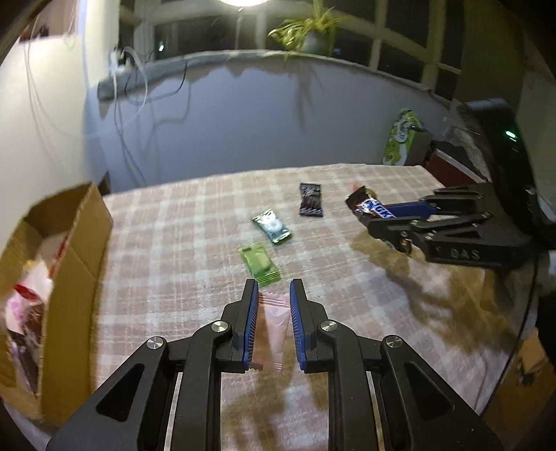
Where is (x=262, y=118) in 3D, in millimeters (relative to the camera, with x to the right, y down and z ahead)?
(-38, -371, 635)

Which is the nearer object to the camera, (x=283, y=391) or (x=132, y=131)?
(x=283, y=391)

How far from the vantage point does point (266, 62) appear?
1.637 ft

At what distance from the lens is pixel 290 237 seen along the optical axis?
8.84 inches

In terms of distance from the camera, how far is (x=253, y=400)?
11.3 cm

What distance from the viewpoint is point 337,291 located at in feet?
0.596

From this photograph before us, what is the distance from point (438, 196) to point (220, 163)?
26.93 inches

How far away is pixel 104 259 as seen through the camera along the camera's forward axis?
0.183 m

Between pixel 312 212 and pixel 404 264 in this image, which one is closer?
pixel 404 264

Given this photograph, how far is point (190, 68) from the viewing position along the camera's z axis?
455mm

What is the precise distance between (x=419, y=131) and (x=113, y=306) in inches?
39.85

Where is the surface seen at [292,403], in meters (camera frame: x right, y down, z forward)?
(0.013, 0.121, 0.112)

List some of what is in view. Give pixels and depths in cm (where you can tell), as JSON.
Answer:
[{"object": "pink candy packet", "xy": [273, 329], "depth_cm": 11.1}, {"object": "open cardboard box", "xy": [80, 243]}, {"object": "light green packet", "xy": [260, 261], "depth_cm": 19.8}, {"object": "green bag", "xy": [401, 137], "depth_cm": 71.1}, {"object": "teal mint packet", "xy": [272, 226], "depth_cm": 22.7}, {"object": "black packet", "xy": [310, 205], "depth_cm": 25.1}]

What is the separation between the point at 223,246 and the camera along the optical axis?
8.32 inches

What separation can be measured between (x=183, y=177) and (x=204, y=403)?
772 mm

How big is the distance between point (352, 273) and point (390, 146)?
2.741 feet

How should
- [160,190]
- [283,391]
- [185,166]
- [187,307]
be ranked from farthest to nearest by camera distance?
[185,166] > [160,190] > [187,307] > [283,391]

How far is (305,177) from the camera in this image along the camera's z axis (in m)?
0.308
